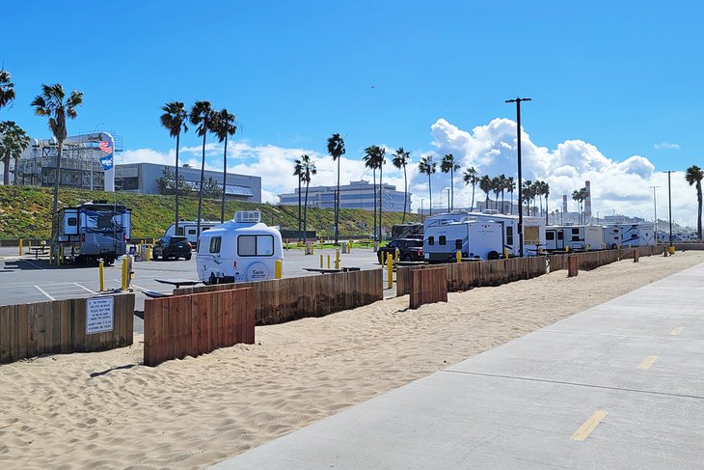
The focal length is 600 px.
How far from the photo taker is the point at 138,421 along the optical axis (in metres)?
6.55

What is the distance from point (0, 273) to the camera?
26.8 meters

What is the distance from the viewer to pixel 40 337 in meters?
8.88

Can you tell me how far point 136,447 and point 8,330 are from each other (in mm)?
4105

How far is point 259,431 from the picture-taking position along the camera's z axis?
583 centimetres

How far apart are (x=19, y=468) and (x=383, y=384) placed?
4050mm

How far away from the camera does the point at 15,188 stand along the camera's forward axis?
73.1 metres

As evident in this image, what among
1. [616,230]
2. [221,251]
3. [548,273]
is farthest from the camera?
[616,230]

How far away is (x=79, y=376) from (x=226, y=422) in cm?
302

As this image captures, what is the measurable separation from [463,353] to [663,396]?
3237mm

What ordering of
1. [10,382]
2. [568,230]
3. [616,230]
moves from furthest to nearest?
1. [616,230]
2. [568,230]
3. [10,382]

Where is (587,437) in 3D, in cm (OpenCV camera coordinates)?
(208, 178, 527)

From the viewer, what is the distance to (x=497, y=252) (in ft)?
104

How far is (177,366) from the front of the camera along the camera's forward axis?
8.92 metres

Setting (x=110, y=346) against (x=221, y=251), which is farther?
(x=221, y=251)

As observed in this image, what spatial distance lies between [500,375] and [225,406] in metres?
3.49

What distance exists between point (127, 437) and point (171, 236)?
3536 centimetres

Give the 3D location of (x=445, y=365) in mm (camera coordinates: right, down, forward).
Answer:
(1329, 1859, 8539)

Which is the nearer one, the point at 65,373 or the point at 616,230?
the point at 65,373

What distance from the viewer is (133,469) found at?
4988 mm

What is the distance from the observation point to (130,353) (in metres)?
9.56

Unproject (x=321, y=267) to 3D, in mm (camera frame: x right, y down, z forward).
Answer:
(-1543, 1666, 30375)

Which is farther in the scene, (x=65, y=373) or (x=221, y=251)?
(x=221, y=251)
